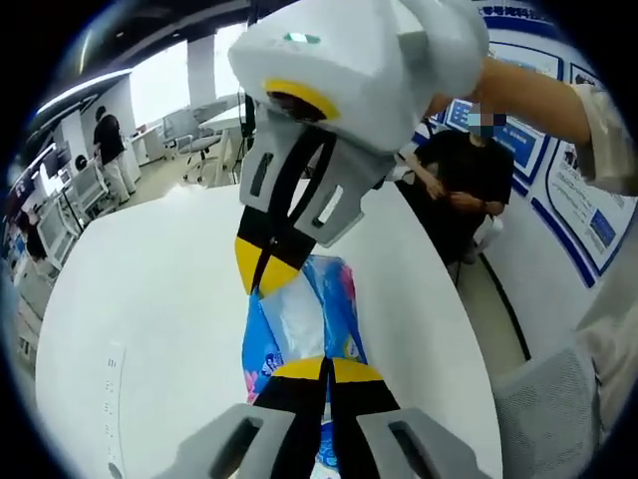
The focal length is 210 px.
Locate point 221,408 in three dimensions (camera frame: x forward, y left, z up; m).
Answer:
(0.181, 0.128, -0.176)

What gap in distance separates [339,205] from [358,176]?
0.74 inches

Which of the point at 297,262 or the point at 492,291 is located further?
the point at 492,291

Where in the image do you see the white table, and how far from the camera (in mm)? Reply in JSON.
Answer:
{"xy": [150, 299], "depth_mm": 262}

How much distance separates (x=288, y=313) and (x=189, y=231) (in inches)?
14.84

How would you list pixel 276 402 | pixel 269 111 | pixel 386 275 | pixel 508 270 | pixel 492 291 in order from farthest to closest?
pixel 492 291
pixel 508 270
pixel 386 275
pixel 269 111
pixel 276 402

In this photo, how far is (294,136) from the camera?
0.096 metres

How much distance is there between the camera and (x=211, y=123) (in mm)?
1288

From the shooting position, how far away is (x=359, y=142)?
7.8 cm

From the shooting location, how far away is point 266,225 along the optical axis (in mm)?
120

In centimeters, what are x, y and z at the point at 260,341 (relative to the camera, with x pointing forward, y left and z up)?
(13.1, 4.7, -5.5)

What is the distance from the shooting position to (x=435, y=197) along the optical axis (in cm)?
82.5

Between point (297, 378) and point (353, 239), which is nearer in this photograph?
point (297, 378)

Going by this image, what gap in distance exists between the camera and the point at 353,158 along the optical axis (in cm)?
9.7

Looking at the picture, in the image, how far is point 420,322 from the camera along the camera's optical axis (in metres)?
0.275

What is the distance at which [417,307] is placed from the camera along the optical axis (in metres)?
0.291

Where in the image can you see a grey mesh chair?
[559, 398]

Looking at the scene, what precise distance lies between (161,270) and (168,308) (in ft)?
0.309

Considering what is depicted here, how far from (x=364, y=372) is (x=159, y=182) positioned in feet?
10.947

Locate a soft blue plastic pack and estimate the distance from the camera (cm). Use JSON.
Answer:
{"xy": [299, 319], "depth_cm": 13.5}
